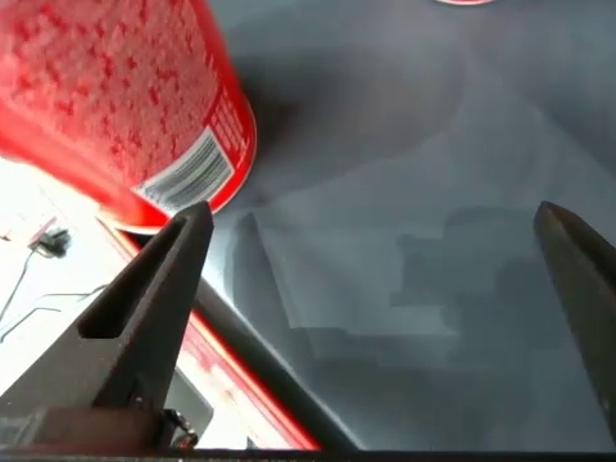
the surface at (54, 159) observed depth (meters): 0.096
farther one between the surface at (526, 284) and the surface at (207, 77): surface at (526, 284)
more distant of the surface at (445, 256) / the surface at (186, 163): surface at (445, 256)
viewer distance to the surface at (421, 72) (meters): 0.162
